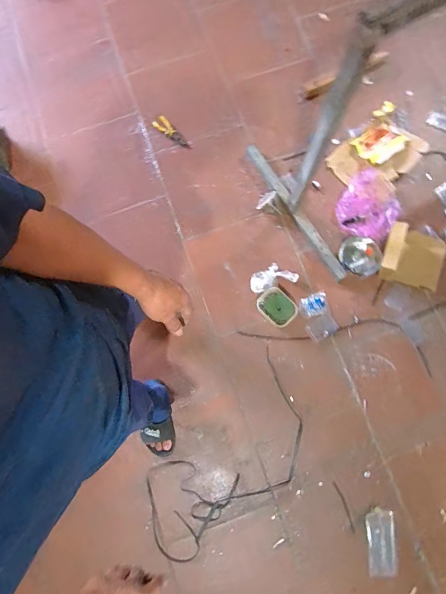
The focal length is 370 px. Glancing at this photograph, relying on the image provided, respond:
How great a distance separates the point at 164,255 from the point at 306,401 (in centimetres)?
75.9

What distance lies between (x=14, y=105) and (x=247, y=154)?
38.22 inches

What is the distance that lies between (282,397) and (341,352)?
0.888 feet

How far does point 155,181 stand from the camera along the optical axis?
4.809ft

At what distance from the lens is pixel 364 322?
134.9 centimetres

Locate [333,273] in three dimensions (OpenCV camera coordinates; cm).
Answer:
(41.6, -8.7, 137.4)

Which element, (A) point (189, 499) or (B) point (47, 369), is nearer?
(B) point (47, 369)

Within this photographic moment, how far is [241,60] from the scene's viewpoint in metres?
1.582

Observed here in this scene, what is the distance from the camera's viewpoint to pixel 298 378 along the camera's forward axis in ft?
4.337

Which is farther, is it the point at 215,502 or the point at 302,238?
the point at 302,238

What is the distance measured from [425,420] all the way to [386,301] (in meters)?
0.472

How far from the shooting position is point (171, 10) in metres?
1.601

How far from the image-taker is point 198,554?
122.3cm

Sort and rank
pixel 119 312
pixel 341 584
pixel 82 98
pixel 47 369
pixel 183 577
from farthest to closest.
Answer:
pixel 82 98 > pixel 183 577 > pixel 341 584 > pixel 119 312 > pixel 47 369

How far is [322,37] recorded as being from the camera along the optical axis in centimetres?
152.4

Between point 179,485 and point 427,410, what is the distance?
95.2 centimetres

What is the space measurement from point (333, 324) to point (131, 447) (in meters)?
0.845

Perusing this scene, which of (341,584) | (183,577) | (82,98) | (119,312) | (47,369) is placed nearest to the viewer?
(47,369)

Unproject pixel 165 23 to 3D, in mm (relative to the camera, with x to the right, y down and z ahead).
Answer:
(-246, -1177, 1580)

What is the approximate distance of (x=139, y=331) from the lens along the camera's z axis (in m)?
1.263

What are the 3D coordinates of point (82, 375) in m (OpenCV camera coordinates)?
(-0.141, 0.079, 0.368)

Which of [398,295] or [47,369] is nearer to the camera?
[47,369]

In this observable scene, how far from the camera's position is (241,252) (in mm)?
1423
